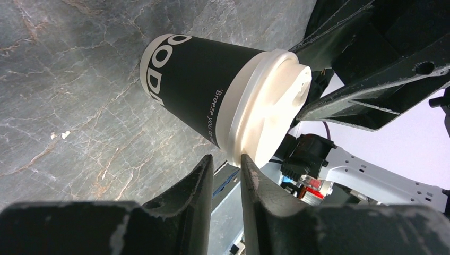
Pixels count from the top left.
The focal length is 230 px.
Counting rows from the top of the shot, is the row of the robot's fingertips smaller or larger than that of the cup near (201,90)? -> larger
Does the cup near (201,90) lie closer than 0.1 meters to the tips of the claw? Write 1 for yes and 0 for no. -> 1
